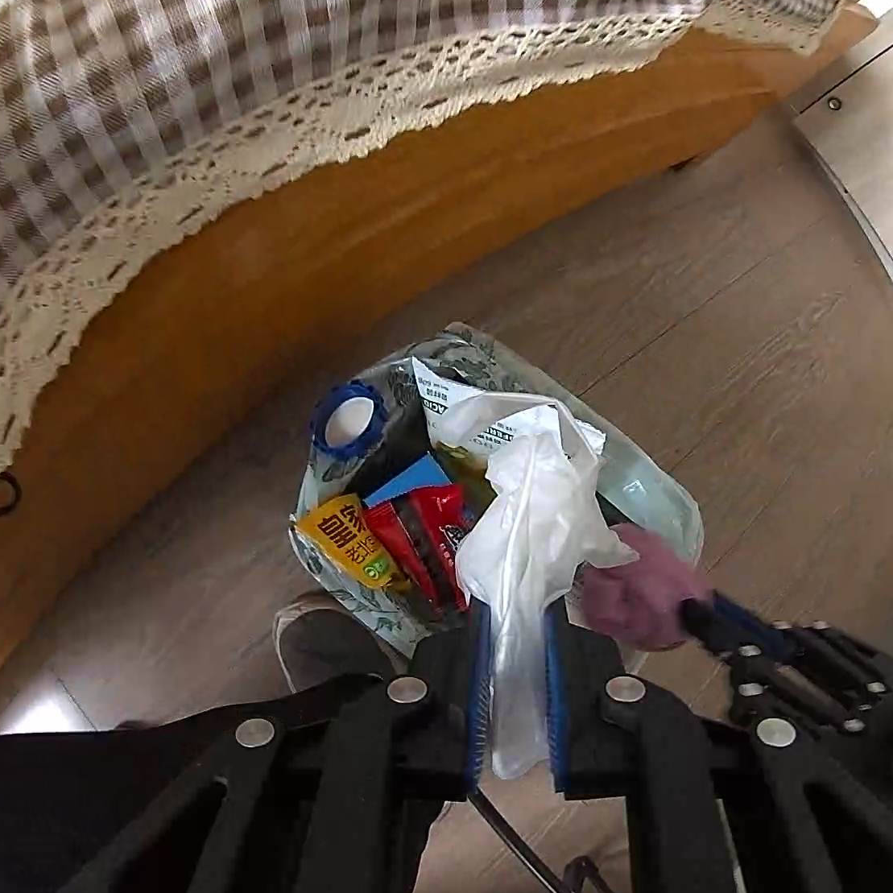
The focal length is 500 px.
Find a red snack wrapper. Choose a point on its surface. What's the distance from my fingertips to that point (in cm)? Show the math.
Where the fingertips would meet: pixel (511, 601), depth ≈ 13.1 cm
Red snack wrapper: pixel (423, 525), depth ≈ 33.4 cm
Forward = object depth − fingertip depth = 33.4 − 13.1 = 20.3 cm
Right of the fingertips ≈ -6.1 cm
Down from the fingertips ≈ 0.2 cm
Straight-line distance = √(forward² + right² + down²) = √(20.3² + (-6.1)² + 0.2²) = 21.2 cm
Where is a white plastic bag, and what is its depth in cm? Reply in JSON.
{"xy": [543, 525], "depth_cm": 10.5}
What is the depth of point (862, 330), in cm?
78.2
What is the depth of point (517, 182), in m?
0.325
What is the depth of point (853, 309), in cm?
77.8
